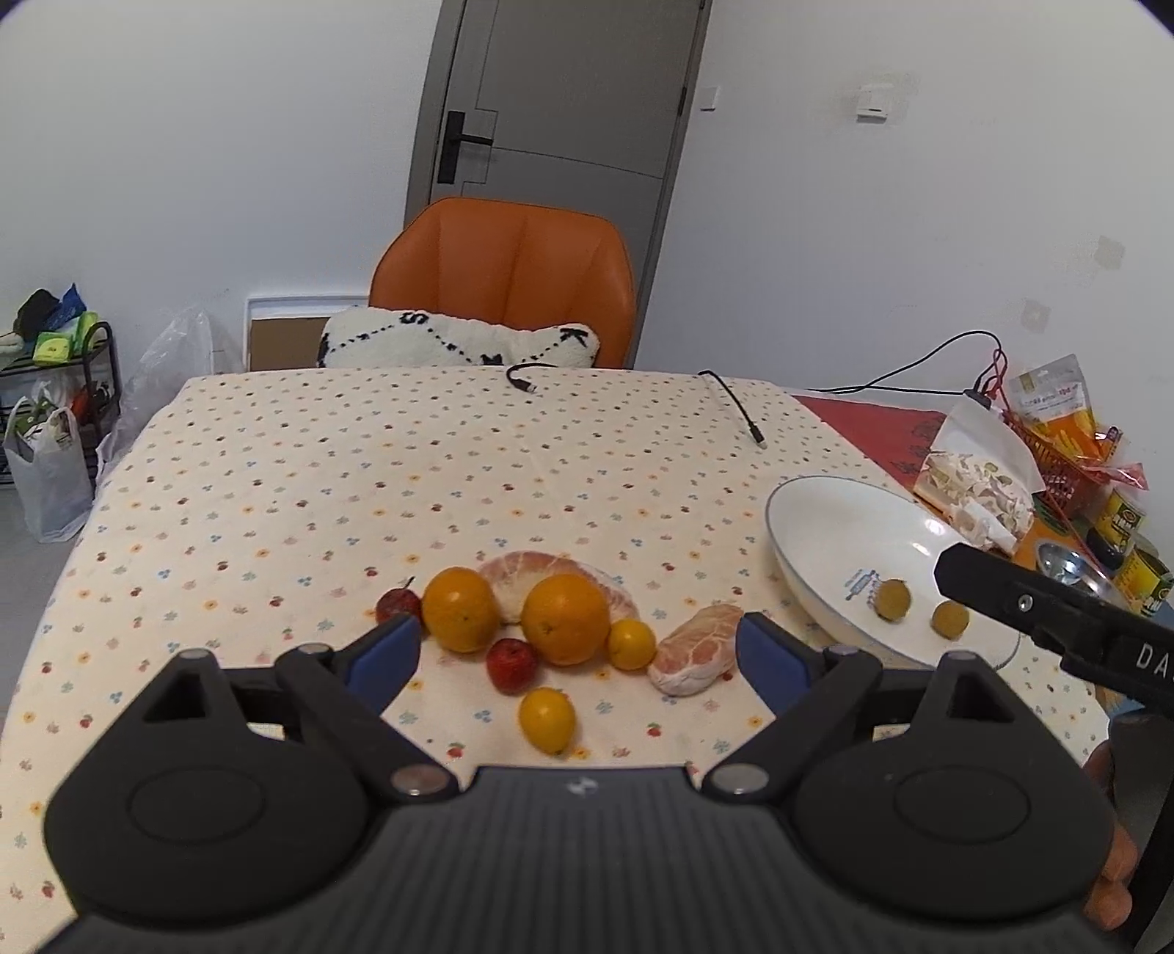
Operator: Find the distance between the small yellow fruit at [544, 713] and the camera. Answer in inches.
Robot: The camera is 8.2 in from the small yellow fruit at [544, 713].
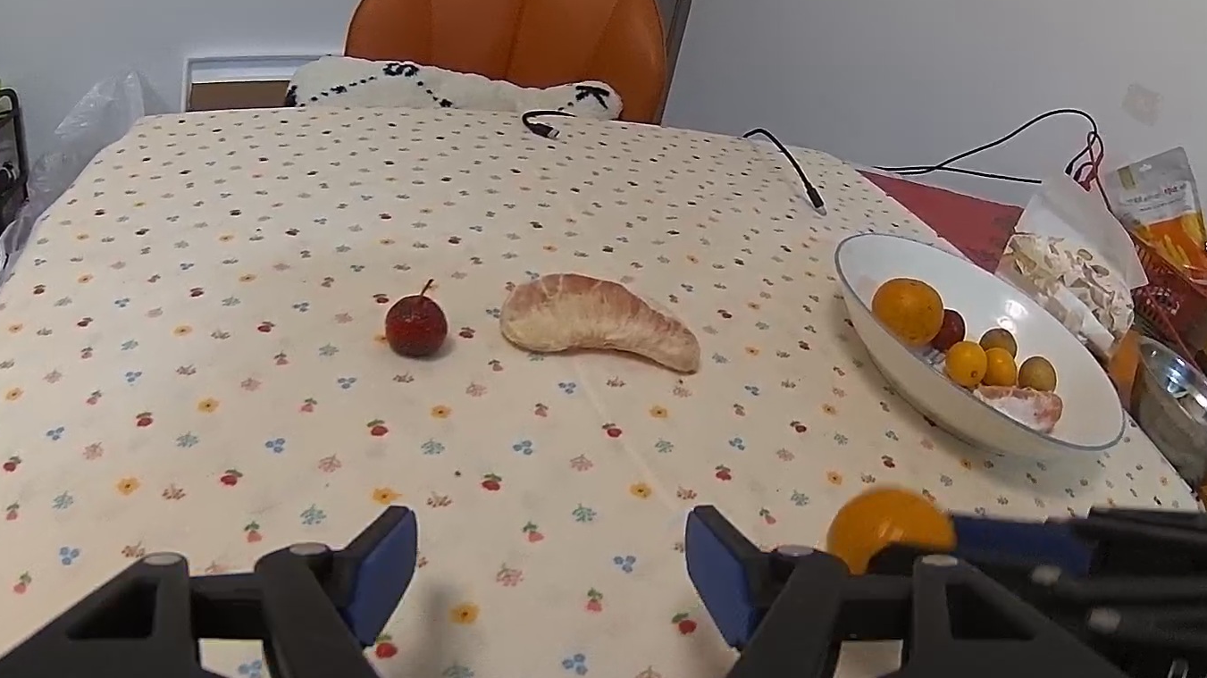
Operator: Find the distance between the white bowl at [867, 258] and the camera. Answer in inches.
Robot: The camera is 15.0 in from the white bowl at [867, 258].
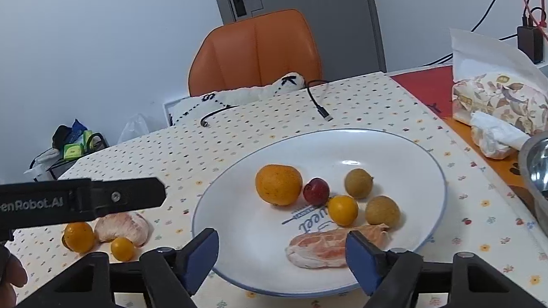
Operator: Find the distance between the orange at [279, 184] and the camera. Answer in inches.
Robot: The camera is 10.6 in from the orange at [279, 184].
